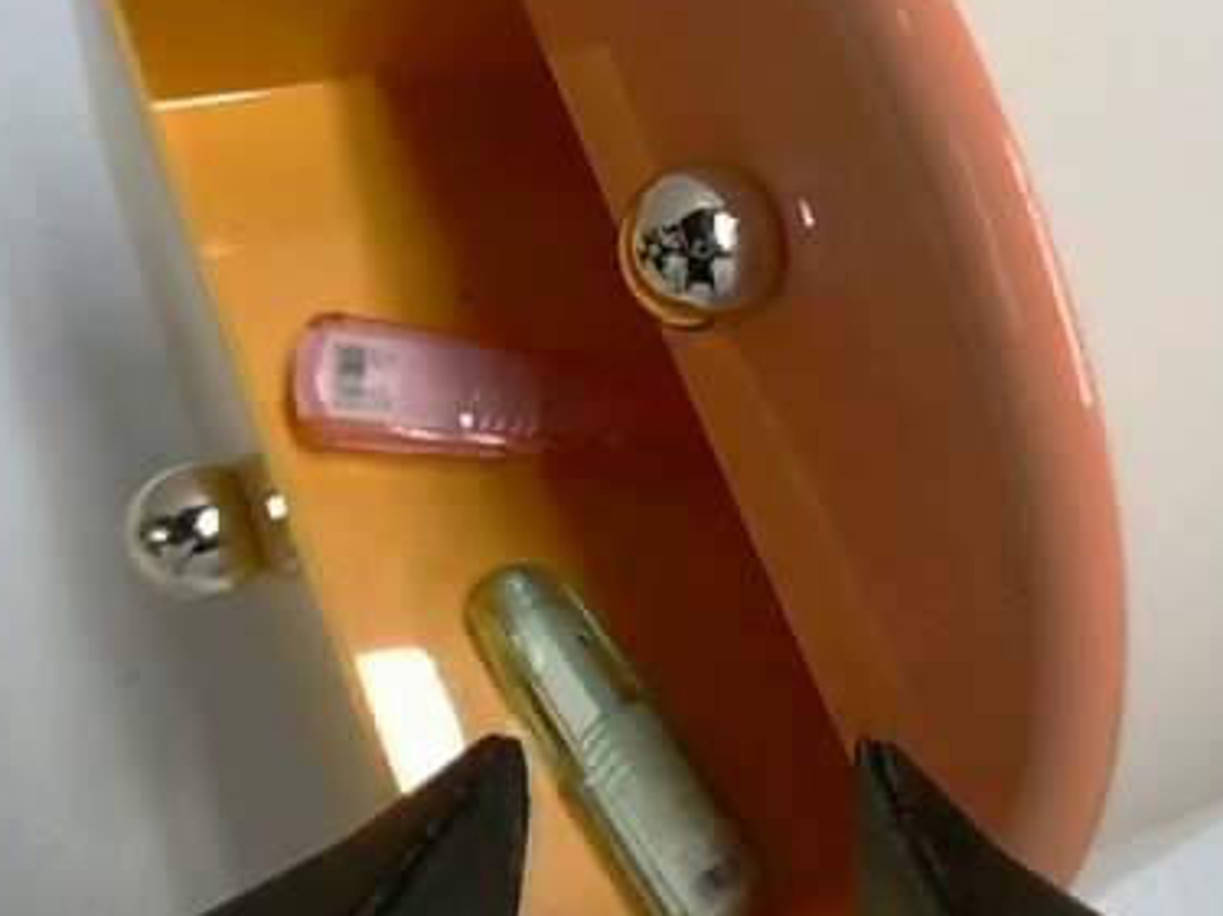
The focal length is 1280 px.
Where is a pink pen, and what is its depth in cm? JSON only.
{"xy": [373, 383], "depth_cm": 24.6}
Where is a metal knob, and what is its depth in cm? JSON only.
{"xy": [699, 242], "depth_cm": 16.8}
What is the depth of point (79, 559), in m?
0.333
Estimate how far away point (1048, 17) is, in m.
0.143
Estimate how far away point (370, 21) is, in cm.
25.9
